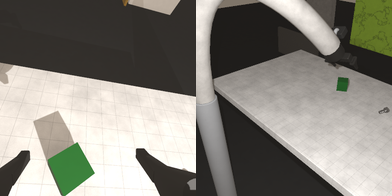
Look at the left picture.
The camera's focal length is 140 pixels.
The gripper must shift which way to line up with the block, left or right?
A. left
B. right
A. left
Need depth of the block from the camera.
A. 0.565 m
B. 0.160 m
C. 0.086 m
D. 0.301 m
B. 0.160 m
